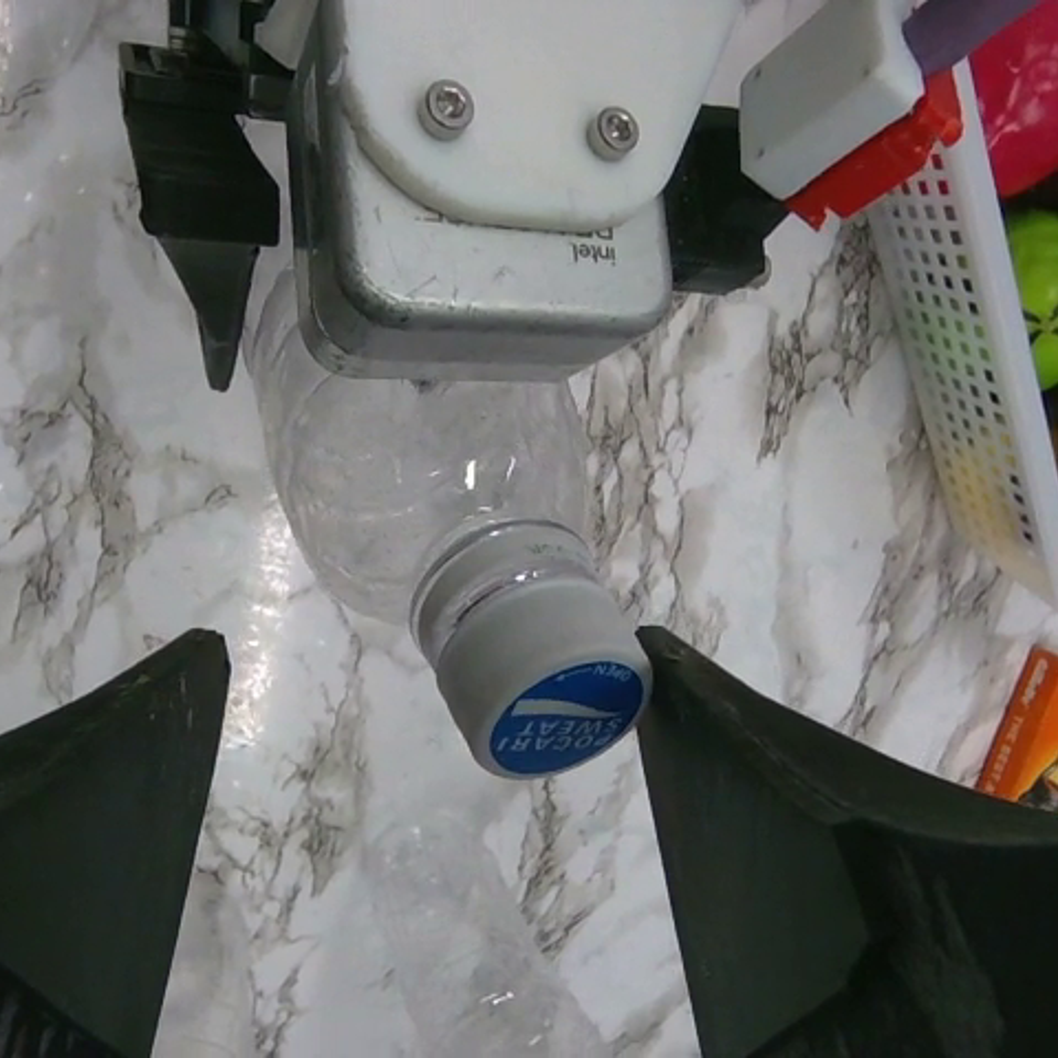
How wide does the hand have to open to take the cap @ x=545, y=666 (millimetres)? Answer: Approximately 29 millimetres.
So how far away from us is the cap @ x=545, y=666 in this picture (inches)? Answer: Depth: 4.6 inches.
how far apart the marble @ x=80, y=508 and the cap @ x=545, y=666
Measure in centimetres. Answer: Roughly 28.5 centimetres.
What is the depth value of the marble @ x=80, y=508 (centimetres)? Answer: Depth: 34.8 centimetres.
